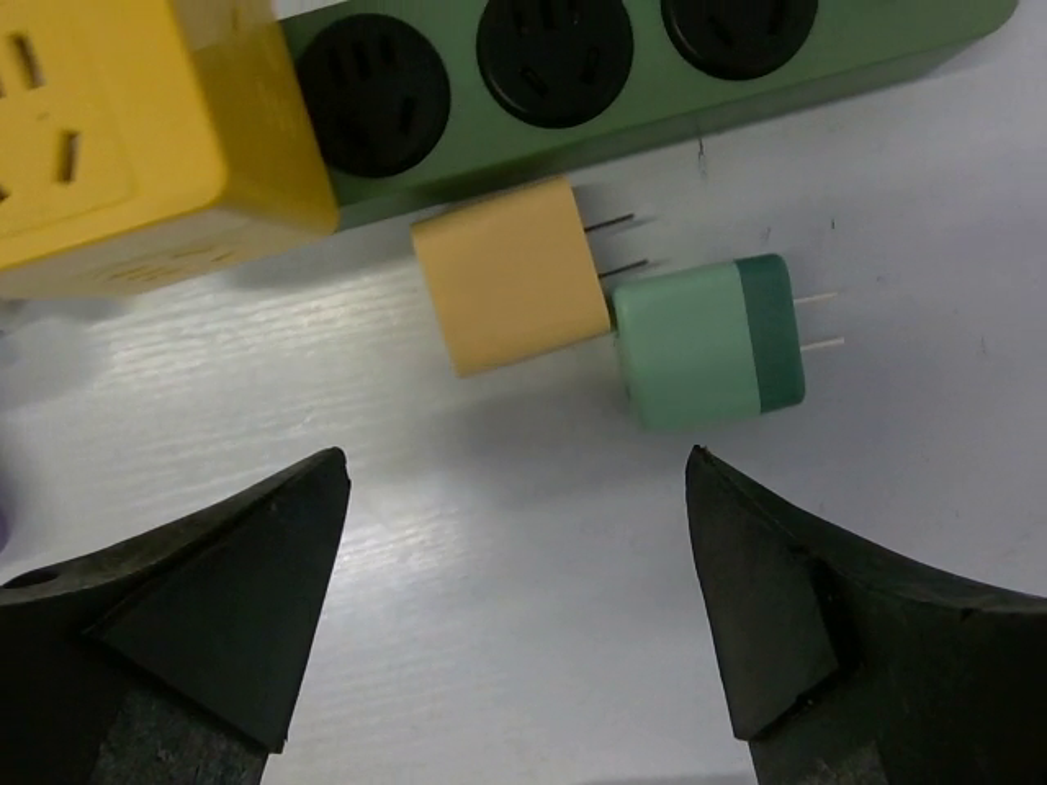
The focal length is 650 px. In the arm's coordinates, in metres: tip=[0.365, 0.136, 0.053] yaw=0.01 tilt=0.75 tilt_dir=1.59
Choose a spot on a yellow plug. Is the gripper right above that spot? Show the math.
Yellow plug: pixel (506, 275)
Going straight down, the gripper lands at: (522, 432)
Gap right in the picture ≈ -0.003 m
Gap up in the picture ≈ 0.045 m
Picture right, in the arm's axes = (cos(yaw), sin(yaw)) = (cos(0.01), sin(0.01)) = (1.000, 0.010)
Picture up, in the arm's axes = (-sin(yaw), cos(yaw)) = (-0.010, 1.000)
Move = gap right × picture right + gap up × picture up = -0.003 × (1.000, 0.010) + 0.045 × (-0.010, 1.000) = (-0.003, 0.045) m
New position = tip + move = (0.365, 0.136) + (-0.003, 0.045) = (0.362, 0.181) m
Length of the move = √((-0.003)² + 0.045²) = 0.045 m
Lined up (within 0.02 m)? 0.045 ≥ 0.02, so no
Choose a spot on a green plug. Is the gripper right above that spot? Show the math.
Green plug: pixel (709, 344)
Going straight down, the gripper lands at: (522, 432)
Gap right in the picture ≈ 0.048 m
Gap up in the picture ≈ 0.028 m
Picture right, in the arm's axes = (cos(yaw), sin(yaw)) = (cos(0.01), sin(0.01)) = (1.000, 0.010)
Picture up, in the arm's axes = (-sin(yaw), cos(yaw)) = (-0.010, 1.000)
Move = gap right × picture right + gap up × picture up = 0.048 × (1.000, 0.010) + 0.028 × (-0.010, 1.000) = (0.048, 0.028) m
New position = tip + move = (0.365, 0.136) + (0.048, 0.028) = (0.413, 0.164) m
Length of the move = √(0.048² + 0.028²) = 0.056 m
Lined up (within 0.02 m)? 0.056 ≥ 0.02, so no
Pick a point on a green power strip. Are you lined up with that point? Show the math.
Green power strip: pixel (653, 66)
Going straight down, the gripper lands at: (522, 432)
Gap right in the picture ≈ 0.033 m
Gap up in the picture ≈ 0.094 m
Picture right, in the arm's axes = (cos(yaw), sin(yaw)) = (cos(0.01), sin(0.01)) = (1.000, 0.010)
Picture up, in the arm's axes = (-sin(yaw), cos(yaw)) = (-0.010, 1.000)
Move = gap right × picture right + gap up × picture up = 0.033 × (1.000, 0.010) + 0.094 × (-0.010, 1.000) = (0.032, 0.094) m
New position = tip + move = (0.365, 0.136) + (0.032, 0.094) = (0.397, 0.230) m
Length of the move = √(0.032² + 0.094²) = 0.099 m
Lined up (within 0.02 m)? 0.099 ≥ 0.02, so no
